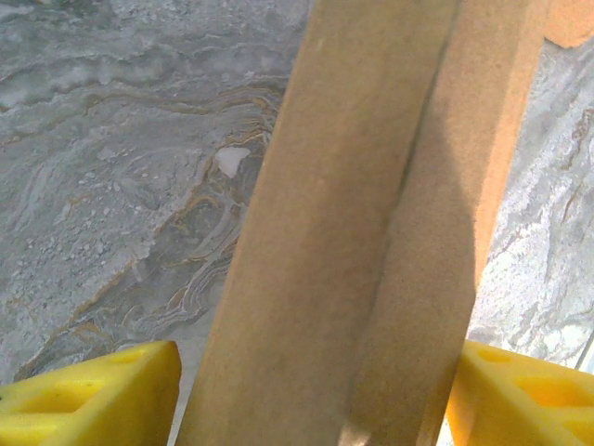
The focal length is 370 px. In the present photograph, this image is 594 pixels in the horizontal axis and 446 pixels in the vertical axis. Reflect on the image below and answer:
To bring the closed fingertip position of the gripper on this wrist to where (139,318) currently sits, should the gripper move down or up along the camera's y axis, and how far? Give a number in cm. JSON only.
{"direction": "down", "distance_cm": 2.3}

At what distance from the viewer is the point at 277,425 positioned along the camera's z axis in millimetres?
67

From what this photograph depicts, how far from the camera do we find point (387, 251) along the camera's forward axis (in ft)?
0.22

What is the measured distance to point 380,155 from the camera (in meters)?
0.07

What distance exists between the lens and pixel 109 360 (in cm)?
7.9

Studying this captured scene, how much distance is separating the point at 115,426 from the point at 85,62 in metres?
0.23

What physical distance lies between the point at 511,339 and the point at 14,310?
0.33 meters

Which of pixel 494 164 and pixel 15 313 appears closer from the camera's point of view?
pixel 494 164

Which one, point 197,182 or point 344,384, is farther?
point 197,182

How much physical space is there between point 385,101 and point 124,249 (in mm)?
200

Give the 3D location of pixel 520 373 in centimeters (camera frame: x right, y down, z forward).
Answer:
(4.3, 2.9, 7.0)

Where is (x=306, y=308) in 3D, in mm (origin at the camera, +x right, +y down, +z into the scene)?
(1, 16, 69)

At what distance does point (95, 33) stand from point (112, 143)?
6.9cm

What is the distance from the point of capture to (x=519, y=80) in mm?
79

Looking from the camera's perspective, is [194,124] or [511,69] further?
[194,124]

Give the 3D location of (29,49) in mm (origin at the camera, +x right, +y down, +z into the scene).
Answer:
(-165, -105, 218)

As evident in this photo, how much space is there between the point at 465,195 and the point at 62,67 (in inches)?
9.78

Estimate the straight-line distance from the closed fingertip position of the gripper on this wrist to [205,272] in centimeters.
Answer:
15.0

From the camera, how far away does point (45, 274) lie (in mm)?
215

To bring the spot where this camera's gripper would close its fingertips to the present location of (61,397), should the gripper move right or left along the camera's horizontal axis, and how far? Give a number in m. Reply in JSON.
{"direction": "left", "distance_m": 0.049}

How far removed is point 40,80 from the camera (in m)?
0.22

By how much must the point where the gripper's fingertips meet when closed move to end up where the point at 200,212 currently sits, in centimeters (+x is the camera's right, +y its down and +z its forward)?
(-6.5, -4.2, 13.7)

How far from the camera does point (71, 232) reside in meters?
0.22

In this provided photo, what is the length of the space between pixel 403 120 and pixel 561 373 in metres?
0.06

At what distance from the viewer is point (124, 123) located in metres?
0.23
